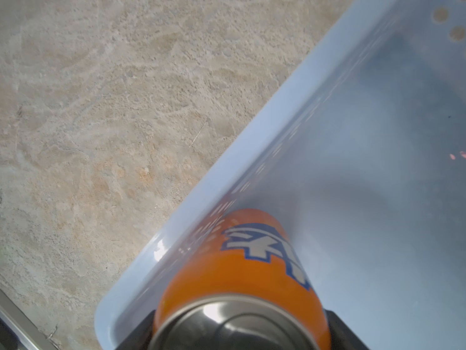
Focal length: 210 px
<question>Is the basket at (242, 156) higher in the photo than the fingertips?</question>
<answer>Yes.</answer>
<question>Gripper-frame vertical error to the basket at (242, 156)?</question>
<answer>You'd move 6.4 cm up.</answer>
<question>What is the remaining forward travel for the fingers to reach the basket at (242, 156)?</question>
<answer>Around 2.2 cm to go.</answer>
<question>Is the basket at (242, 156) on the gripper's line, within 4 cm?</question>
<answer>No</answer>
